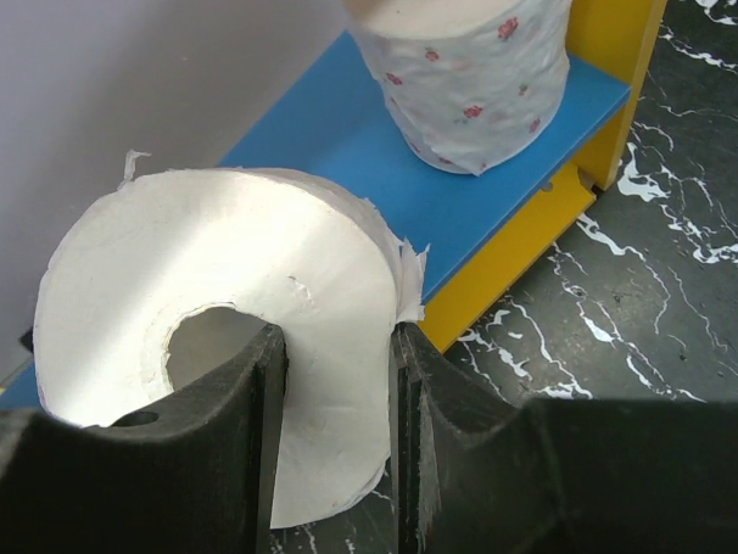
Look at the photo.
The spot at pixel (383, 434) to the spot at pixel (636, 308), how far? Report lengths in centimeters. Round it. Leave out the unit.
32
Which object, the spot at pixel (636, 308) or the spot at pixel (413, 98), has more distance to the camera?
spot at pixel (636, 308)
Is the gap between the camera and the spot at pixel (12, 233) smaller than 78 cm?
yes
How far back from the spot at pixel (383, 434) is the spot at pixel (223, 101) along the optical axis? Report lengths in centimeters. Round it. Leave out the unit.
37
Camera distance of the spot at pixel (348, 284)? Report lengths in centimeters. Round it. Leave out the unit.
13
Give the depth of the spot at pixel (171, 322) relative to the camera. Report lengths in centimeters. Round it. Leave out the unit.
13
